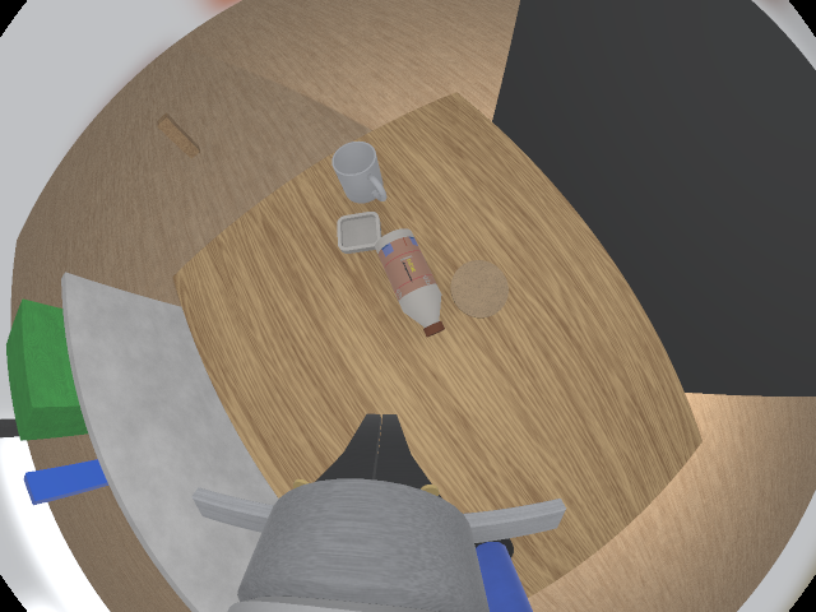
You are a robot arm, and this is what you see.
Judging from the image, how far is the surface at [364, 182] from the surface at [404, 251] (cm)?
14.0 centimetres
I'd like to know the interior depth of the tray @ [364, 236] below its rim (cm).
1.0 centimetres
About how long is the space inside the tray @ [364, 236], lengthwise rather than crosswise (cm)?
6.2 centimetres
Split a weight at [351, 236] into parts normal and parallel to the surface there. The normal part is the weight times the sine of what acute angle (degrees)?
90 degrees
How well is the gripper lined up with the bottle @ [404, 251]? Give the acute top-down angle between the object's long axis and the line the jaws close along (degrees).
67 degrees
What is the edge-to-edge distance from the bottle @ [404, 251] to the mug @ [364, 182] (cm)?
6.8 centimetres
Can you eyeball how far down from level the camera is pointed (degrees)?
79 degrees
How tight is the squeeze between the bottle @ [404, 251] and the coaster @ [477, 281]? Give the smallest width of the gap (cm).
2.6 centimetres
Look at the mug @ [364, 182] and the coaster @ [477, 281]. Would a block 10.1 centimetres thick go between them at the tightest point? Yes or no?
yes
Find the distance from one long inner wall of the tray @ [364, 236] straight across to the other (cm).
5.4 centimetres
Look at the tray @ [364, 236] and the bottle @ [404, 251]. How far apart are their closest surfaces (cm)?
0.9 centimetres
